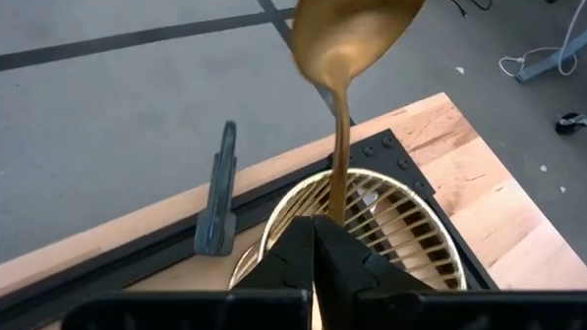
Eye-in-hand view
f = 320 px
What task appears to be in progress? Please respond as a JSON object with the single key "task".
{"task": "moving a gold-coloured utensil at a wire basket"}

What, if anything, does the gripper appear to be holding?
The gripper appears to be holding a gold-coloured utensil by its handle.

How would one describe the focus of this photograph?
The image is somewhat soft, with slight blur on the objects nearest the camera.

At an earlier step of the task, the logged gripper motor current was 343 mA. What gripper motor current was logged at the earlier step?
343 mA

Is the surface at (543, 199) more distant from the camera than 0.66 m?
yes

